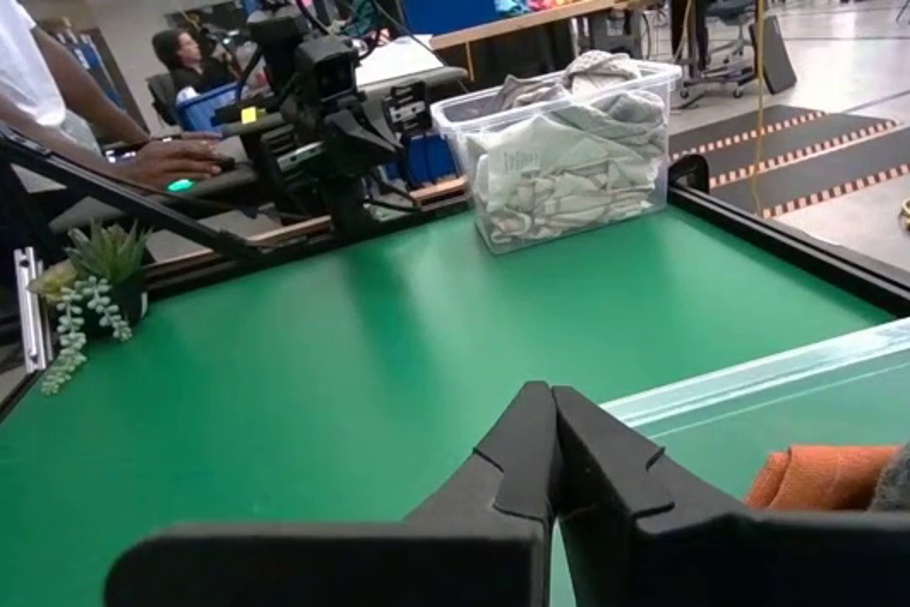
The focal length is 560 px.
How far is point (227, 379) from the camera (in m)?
0.51
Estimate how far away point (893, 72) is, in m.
4.15
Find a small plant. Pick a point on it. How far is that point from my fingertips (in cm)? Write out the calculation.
Where the fingertips would meet: at (550, 406), depth ≈ 10.9 cm
Small plant: at (76, 283), depth ≈ 60.2 cm
Ahead = object depth - fingertip depth = 60.2 - 10.9 = 49.3 cm
Right of the fingertips ≈ -47.3 cm
Down from the fingertips ≈ -5.0 cm
Distance = √(ahead² + right² + down²) = √(49.3² + (-47.3)² + (-5.0)²) = 68.5 cm
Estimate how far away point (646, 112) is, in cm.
56.5
